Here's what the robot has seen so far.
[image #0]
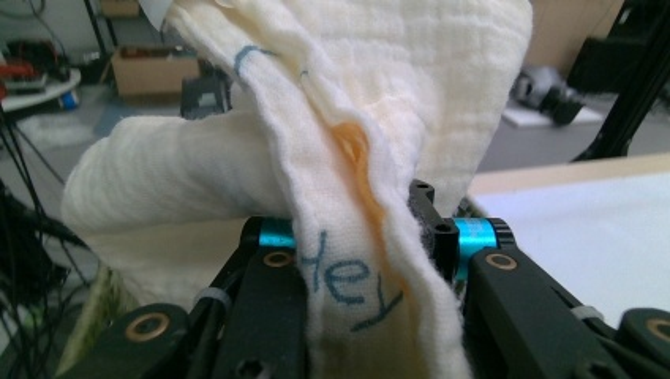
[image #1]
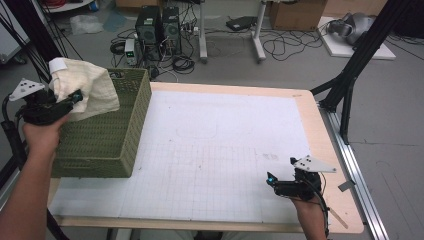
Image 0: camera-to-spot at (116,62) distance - 2.042 m.
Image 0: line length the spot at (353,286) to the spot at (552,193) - 0.517 m.
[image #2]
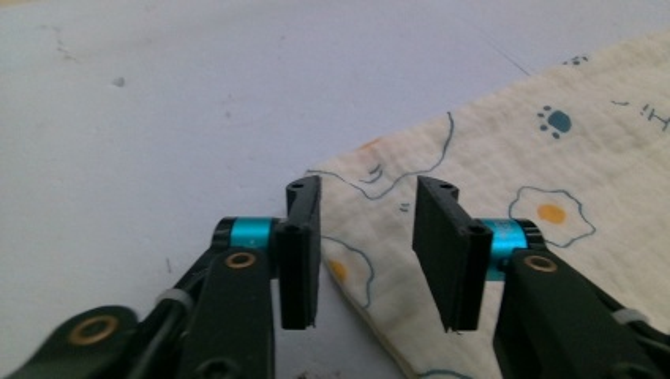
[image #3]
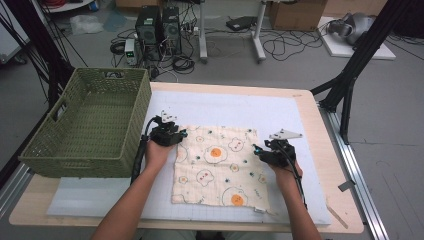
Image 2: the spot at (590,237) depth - 0.131 m.
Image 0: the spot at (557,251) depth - 0.392 m.
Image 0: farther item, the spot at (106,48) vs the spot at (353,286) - The spot at (106,48).
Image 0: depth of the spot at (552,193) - 0.488 m.
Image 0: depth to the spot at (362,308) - 0.072 m.
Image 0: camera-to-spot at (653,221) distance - 0.444 m.
